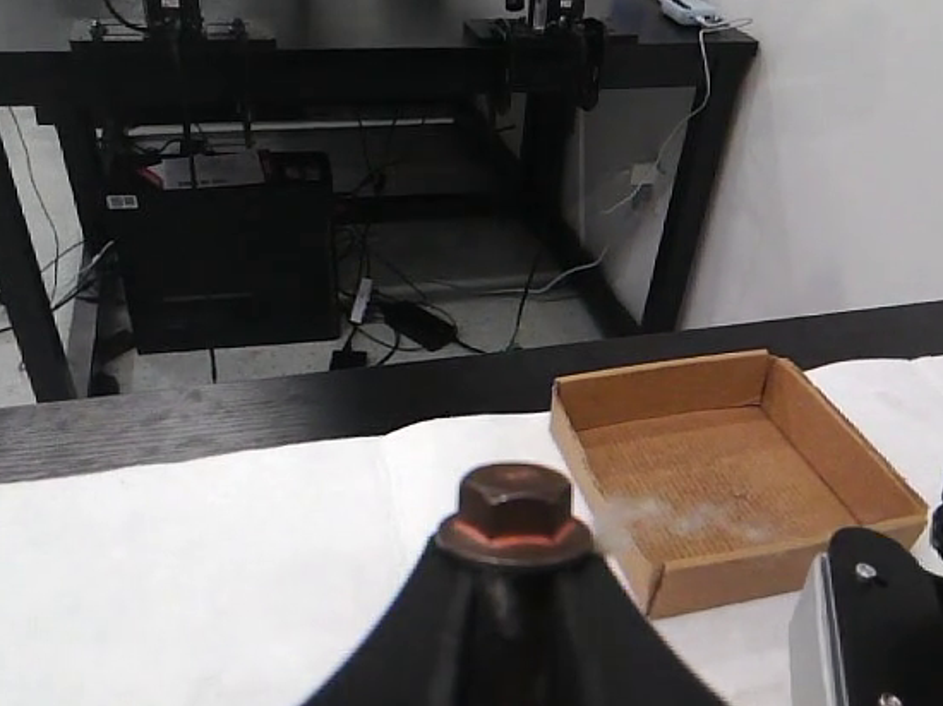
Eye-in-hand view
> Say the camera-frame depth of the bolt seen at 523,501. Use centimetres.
10.8 cm
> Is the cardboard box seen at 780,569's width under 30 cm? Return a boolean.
True
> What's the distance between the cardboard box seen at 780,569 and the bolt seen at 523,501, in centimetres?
36.1 cm
